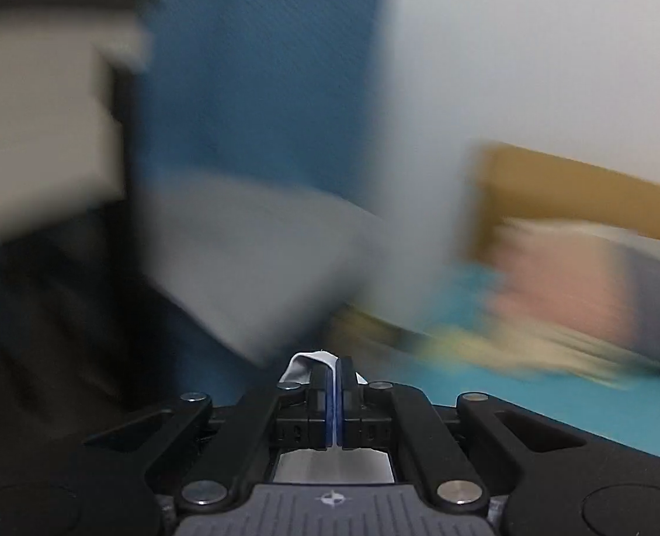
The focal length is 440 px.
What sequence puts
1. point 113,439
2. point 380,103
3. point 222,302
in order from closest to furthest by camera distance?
point 113,439 < point 222,302 < point 380,103

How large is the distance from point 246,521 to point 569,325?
40.8 centimetres

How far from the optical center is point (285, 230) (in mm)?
560

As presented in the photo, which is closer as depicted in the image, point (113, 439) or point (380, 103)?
point (113, 439)

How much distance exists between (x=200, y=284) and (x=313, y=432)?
36.5 centimetres

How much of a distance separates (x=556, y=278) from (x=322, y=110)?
472 millimetres

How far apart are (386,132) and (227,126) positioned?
327 millimetres

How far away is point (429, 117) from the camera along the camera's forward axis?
826 mm

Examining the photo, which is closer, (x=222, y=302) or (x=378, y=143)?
(x=222, y=302)

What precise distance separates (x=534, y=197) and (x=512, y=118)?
21.8 centimetres

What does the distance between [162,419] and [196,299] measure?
0.351 m

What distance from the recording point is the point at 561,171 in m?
0.628

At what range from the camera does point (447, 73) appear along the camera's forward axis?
0.780 metres

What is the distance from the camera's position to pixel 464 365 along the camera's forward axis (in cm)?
40.5

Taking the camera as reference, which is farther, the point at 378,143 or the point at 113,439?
the point at 378,143

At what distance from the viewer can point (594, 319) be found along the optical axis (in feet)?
1.231

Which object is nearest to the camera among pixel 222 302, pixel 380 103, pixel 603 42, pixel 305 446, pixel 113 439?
pixel 113 439

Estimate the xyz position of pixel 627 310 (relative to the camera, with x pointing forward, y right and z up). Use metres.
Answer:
(0.368, 0.302, -0.045)

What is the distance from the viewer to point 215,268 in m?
0.459

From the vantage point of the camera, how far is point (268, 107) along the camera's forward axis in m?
0.755

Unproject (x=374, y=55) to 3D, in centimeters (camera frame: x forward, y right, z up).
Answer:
(64.3, 7.1, 34.4)

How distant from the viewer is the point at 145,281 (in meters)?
0.424

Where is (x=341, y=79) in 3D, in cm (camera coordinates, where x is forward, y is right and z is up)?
(67.3, 1.9, 31.1)
